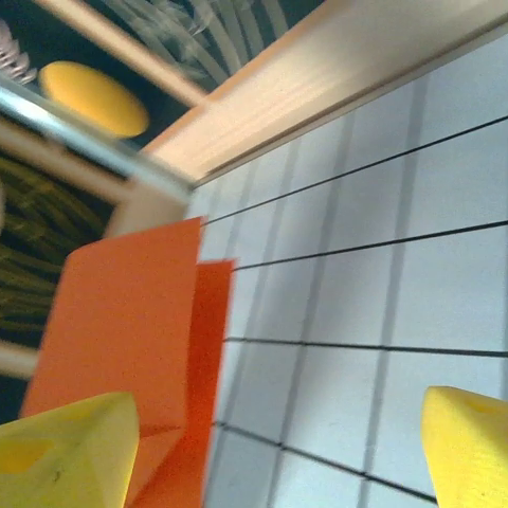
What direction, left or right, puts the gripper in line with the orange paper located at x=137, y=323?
Left.

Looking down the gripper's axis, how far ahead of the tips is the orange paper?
3.4in.

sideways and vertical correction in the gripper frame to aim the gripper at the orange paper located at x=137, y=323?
Left by 2.4in, down by 1.5in.

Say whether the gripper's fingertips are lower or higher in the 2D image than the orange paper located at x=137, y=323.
Lower.

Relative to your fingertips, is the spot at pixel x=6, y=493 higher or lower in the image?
Lower.

